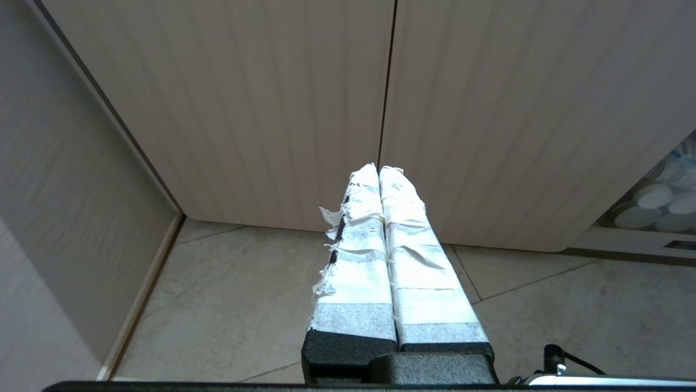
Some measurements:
Q1. What's the 3D distance point (x=540, y=203) to point (x=98, y=181)?
A1. about 76.8 cm

Q2. What's the camera depth reading for point (x=582, y=288)?
A2. about 78.0 cm

Q3. Next, the distance between point (x=219, y=226) and point (x=582, y=288).
A3. about 84.9 cm

Q4. is point (x=219, y=226) further away than 50 cm from cam
Return a boolean.
A4. true

Q5. How much distance separates the camera from point (x=576, y=222)?
A5. about 67.2 cm

Q6. Judging from the image, how far is point (x=576, y=222) from point (x=94, y=86)?
A6. about 86.3 cm

Q7. Depth to point (x=540, y=203), please.
A7. about 63.7 cm

